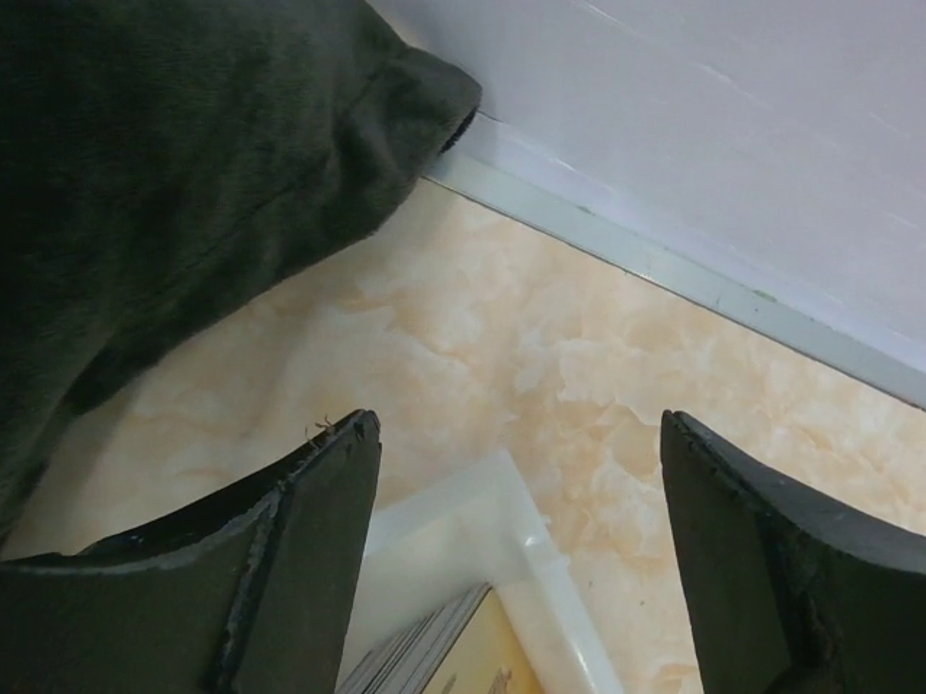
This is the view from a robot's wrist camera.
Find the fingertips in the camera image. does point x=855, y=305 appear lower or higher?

higher

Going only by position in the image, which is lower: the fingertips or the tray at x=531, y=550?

the tray at x=531, y=550

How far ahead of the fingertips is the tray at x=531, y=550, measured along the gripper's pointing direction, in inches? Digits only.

1.0

